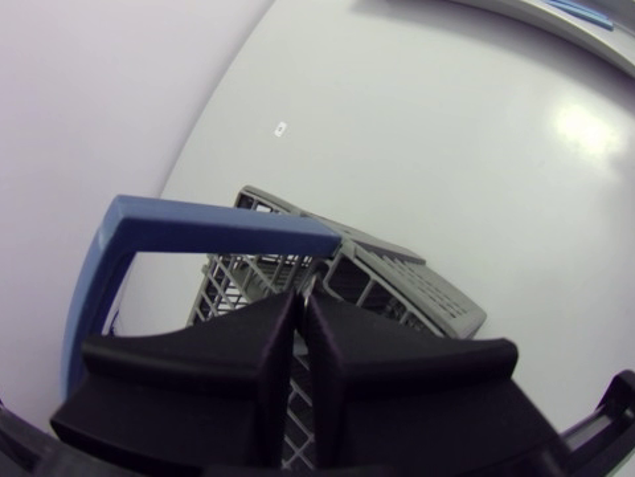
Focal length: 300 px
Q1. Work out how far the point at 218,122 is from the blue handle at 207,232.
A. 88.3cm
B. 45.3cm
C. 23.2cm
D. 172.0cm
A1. B. 45.3cm

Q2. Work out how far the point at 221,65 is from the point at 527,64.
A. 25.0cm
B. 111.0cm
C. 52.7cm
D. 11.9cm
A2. C. 52.7cm

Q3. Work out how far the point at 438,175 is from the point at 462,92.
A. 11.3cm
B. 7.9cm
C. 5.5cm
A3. B. 7.9cm

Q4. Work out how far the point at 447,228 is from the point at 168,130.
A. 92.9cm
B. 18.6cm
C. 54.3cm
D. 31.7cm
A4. C. 54.3cm

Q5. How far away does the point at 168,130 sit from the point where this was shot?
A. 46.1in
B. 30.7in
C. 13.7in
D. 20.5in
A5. D. 20.5in

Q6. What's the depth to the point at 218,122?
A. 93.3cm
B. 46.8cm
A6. B. 46.8cm

